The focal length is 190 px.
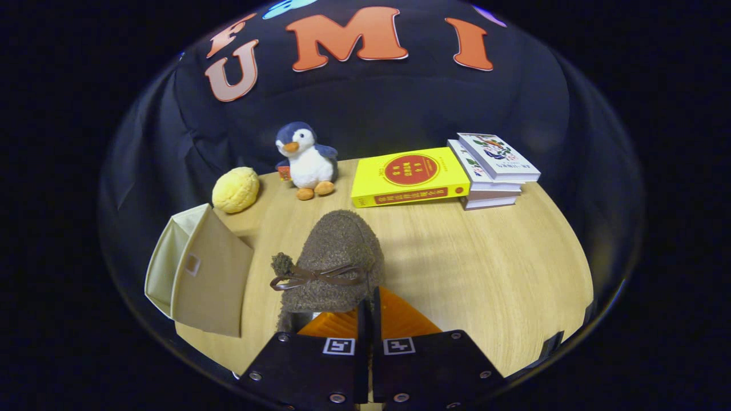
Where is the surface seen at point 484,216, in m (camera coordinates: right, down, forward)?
(0.260, 0.008, 0.376)

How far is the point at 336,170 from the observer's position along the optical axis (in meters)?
0.521

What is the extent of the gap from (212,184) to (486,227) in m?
1.173

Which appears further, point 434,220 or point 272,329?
point 434,220

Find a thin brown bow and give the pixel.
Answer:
[317, 275]

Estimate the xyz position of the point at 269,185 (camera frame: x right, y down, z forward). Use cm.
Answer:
(-35.0, -11.1, 57.4)

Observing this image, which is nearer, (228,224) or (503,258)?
(503,258)

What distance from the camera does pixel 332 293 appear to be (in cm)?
10.9

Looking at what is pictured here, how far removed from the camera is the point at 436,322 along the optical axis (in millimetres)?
241

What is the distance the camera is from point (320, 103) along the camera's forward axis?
50.5cm

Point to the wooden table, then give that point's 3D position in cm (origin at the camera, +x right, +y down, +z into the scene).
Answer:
[485, 268], at (21.3, 11.9, 29.0)

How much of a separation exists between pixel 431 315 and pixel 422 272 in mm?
92

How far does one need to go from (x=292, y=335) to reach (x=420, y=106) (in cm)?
65.4

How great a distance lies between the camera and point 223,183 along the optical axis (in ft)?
1.377

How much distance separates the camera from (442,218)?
15.33 inches

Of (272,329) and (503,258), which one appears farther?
(503,258)

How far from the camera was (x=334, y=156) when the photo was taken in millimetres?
443

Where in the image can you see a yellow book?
(408, 177)

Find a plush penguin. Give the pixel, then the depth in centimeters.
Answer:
(305, 162), 43.8 centimeters

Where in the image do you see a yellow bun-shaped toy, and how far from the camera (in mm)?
(235,189), 437 mm

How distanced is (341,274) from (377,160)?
1.454 ft

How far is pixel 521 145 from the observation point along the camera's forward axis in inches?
20.55

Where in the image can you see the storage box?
(197, 271)
